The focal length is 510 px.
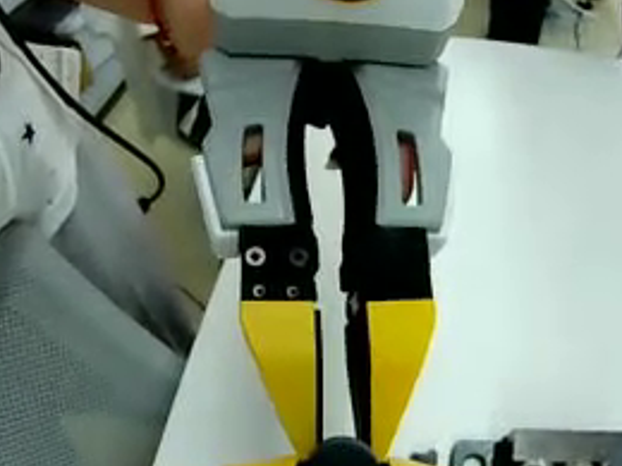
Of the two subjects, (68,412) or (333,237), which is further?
(333,237)

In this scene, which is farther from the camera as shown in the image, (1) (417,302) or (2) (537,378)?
(2) (537,378)

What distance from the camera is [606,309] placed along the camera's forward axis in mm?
342

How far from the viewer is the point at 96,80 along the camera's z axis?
183.0 centimetres

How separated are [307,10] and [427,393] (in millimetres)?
260

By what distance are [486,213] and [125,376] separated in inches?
12.30

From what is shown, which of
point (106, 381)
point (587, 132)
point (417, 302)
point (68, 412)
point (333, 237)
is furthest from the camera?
point (587, 132)

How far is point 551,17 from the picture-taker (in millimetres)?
1655

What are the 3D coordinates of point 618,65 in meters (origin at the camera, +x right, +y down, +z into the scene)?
(0.403, -0.218, 0.555)

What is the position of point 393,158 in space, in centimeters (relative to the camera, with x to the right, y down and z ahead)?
(2.6, -2.4, 16.0)

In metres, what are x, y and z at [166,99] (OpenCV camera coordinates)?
(-0.306, -0.280, 1.017)

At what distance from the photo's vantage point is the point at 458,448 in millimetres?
286

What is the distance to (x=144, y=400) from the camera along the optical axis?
335 mm

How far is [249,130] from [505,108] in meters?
0.430

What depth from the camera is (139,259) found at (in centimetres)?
40.0

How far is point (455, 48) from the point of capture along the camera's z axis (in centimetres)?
59.6

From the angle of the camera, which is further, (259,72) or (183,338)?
(183,338)

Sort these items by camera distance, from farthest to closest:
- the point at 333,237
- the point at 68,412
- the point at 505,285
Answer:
the point at 333,237 > the point at 505,285 > the point at 68,412

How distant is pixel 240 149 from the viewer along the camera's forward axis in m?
0.153

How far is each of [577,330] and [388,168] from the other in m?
0.262

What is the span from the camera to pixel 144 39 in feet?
2.988

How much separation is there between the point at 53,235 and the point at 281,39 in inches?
8.53

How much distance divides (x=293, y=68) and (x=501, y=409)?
0.259 m
